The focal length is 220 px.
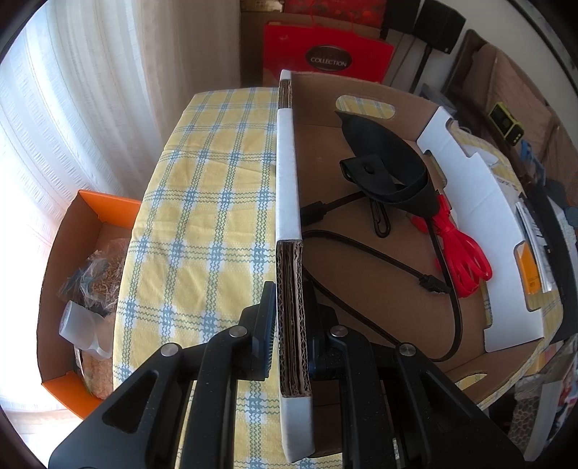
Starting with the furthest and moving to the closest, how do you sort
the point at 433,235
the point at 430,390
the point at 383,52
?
the point at 383,52
the point at 433,235
the point at 430,390

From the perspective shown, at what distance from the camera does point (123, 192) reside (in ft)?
1.06

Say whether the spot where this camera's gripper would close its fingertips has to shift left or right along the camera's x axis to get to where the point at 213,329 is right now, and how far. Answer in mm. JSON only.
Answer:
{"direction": "left", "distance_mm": 44}

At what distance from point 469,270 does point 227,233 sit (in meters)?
0.17

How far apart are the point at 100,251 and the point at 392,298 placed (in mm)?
370

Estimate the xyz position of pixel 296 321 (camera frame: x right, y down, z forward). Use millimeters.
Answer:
(3, 32, 76)

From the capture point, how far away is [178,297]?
0.13 meters

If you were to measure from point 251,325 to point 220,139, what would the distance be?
0.18 m

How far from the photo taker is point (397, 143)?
5.99 inches

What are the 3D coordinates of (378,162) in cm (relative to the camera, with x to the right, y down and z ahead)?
(7.0, -5.3, 15.5)

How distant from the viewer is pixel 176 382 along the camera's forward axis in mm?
54

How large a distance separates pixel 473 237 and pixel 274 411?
206 millimetres

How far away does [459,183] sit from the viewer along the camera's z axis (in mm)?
165

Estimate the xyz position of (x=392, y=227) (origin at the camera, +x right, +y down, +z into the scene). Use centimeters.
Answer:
(8.2, -0.4, 16.0)

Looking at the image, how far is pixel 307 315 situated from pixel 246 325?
0.02 metres

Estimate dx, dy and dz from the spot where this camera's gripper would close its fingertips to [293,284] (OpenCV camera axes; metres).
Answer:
(0.003, -0.015, -0.047)

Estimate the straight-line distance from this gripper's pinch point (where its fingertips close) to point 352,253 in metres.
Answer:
0.05

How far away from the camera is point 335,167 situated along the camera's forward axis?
186mm

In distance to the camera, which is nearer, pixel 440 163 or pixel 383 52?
pixel 440 163

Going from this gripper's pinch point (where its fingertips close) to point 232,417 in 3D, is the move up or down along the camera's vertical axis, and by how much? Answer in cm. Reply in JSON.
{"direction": "down", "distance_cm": 1.8}

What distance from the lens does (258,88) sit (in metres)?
0.26

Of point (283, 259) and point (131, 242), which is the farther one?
point (131, 242)

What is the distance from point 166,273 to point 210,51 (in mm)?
387

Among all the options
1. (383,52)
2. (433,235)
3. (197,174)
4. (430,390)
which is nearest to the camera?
(430,390)

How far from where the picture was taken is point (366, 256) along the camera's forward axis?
0.15 meters

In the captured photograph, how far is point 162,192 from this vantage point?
16.3 cm

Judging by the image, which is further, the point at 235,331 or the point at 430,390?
the point at 235,331
